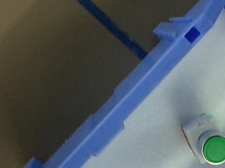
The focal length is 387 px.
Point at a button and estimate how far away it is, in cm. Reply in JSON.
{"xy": [216, 149], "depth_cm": 38.1}
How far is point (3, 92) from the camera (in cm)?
39.1
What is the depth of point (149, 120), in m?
0.409
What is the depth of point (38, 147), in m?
0.403
